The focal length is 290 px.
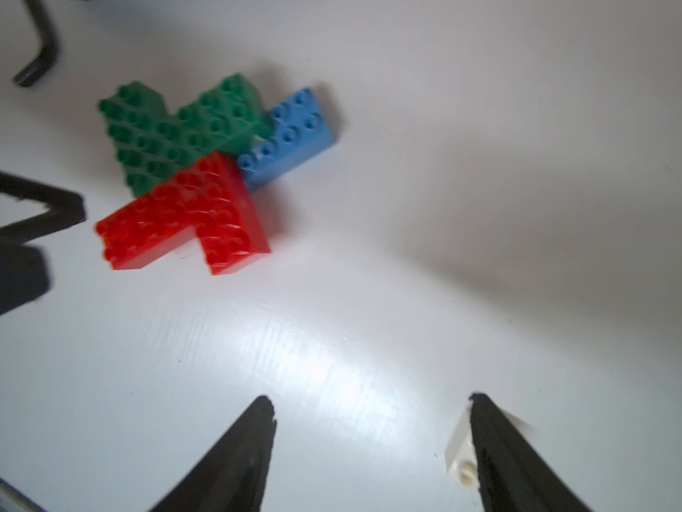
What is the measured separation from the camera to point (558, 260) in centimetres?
16.6

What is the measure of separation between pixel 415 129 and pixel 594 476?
0.23 metres

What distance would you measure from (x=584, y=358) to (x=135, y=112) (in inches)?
12.12

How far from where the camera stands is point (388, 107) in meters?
0.19

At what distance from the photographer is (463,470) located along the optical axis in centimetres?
17.3

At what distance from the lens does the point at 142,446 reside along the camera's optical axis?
0.24m

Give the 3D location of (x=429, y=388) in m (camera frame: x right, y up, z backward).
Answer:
(0.059, -0.081, -0.185)

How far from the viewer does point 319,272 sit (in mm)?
203

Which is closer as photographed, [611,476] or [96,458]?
[611,476]

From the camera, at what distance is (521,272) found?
17.1 cm

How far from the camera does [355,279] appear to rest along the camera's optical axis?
0.20m

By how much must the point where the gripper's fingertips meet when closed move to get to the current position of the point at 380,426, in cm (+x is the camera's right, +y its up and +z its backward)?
(1.9, -5.7, -9.7)

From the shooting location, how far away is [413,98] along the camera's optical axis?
18.8 cm

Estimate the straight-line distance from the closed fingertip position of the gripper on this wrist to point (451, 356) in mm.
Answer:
108

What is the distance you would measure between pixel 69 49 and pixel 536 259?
391 millimetres

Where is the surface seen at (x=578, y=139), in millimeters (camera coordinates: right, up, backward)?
(147, 67, -164)

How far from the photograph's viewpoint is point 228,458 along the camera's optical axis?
72 millimetres

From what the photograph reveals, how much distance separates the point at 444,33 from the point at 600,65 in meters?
0.10

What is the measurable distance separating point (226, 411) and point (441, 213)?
0.20 metres

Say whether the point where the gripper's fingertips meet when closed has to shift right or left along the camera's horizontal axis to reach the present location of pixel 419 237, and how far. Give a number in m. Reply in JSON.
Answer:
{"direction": "right", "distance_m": 0.044}

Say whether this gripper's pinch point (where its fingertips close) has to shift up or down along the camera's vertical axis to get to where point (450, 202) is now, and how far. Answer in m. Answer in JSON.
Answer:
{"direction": "up", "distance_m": 0.082}

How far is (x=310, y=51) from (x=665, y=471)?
1.094 feet

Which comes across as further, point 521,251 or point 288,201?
point 288,201

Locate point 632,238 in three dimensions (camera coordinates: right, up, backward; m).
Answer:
(0.175, 0.010, -0.157)
